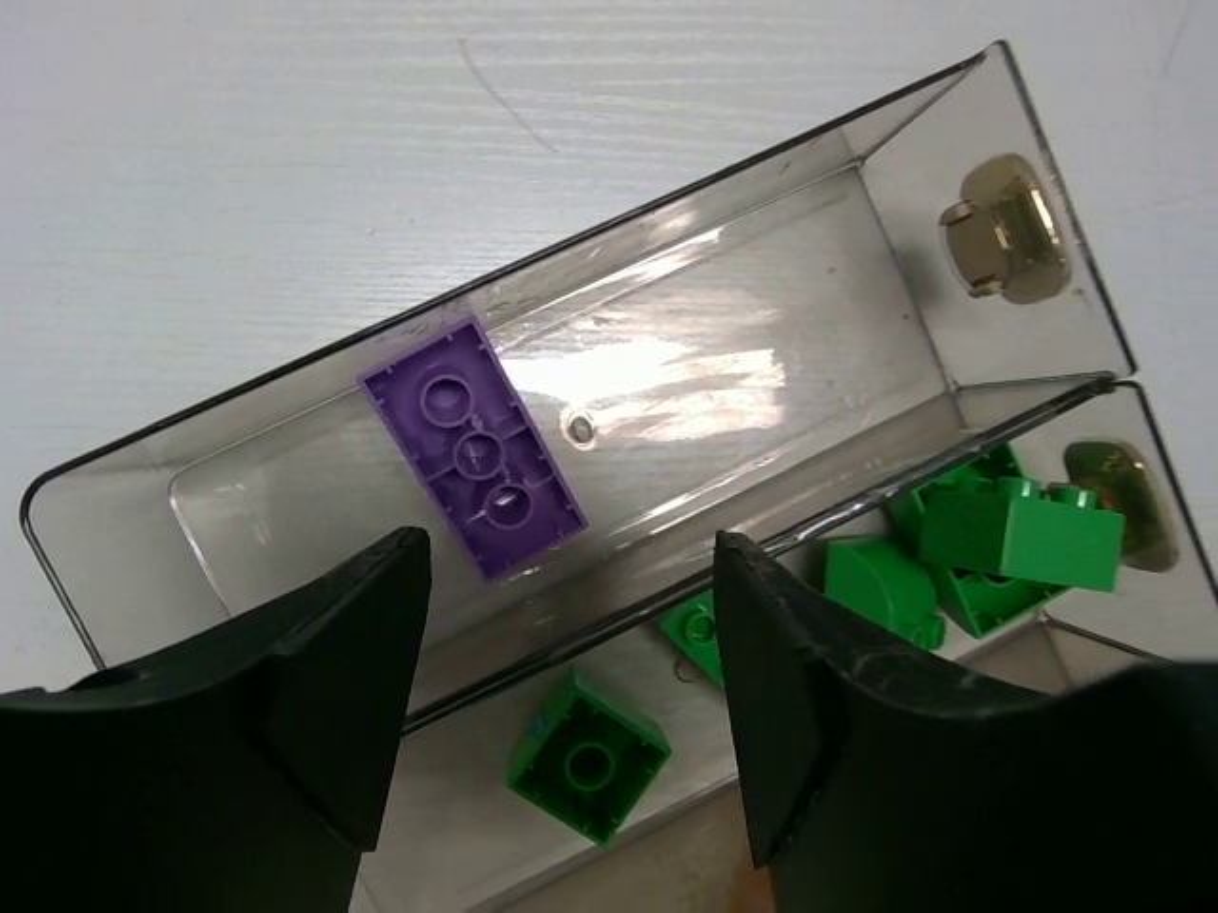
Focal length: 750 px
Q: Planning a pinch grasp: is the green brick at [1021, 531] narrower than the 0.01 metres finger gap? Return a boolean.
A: false
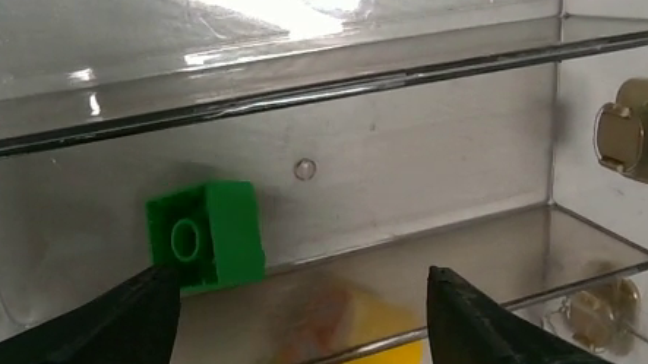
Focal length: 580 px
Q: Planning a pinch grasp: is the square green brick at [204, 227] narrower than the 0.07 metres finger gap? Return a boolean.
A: true
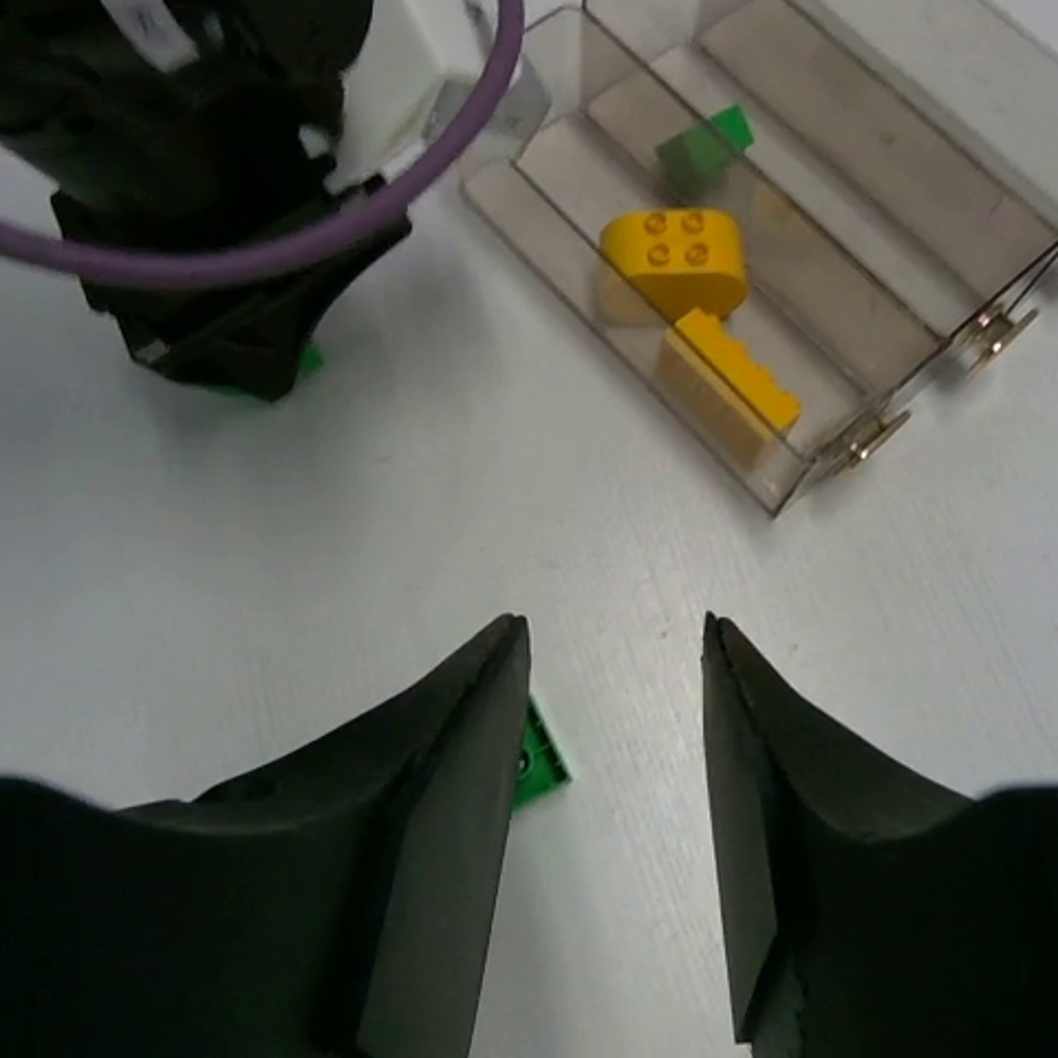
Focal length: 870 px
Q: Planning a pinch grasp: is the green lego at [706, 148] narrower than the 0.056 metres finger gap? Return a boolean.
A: true
